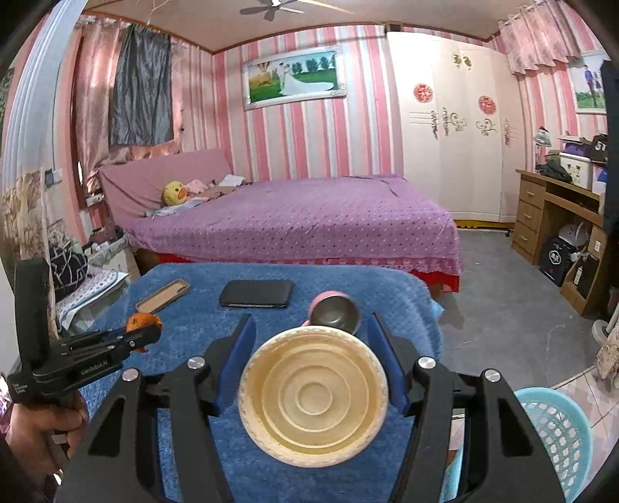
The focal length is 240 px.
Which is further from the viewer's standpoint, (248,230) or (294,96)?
(294,96)

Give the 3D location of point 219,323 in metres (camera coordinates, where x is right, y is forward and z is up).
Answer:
(-0.173, 0.419, -0.132)

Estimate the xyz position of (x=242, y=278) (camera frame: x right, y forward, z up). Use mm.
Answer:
(-162, 554, -56)

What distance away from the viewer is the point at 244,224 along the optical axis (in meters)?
1.17

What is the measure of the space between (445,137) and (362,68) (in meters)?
1.35

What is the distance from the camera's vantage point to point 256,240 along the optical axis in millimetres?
1151

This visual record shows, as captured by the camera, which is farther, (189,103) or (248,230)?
(189,103)

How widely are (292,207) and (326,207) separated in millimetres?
203

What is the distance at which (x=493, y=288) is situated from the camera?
3.873 feet

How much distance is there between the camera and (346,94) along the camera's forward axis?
239.4 cm

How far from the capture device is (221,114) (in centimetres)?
273.6

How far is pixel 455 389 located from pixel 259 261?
46.18 inches

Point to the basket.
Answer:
(557, 437)

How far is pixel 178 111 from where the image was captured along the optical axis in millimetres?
1845

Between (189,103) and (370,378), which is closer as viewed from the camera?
(370,378)

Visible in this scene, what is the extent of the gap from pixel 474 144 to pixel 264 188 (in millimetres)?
2237

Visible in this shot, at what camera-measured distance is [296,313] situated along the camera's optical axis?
1.428ft

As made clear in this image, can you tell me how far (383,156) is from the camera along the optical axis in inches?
103.94
